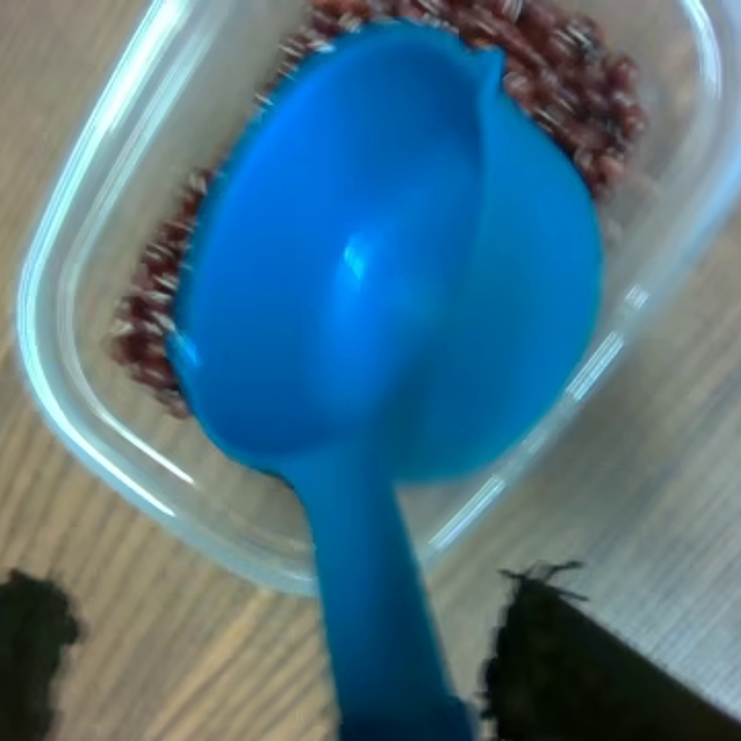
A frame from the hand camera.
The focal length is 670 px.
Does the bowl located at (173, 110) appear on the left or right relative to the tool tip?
left
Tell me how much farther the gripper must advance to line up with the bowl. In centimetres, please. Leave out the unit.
15.3
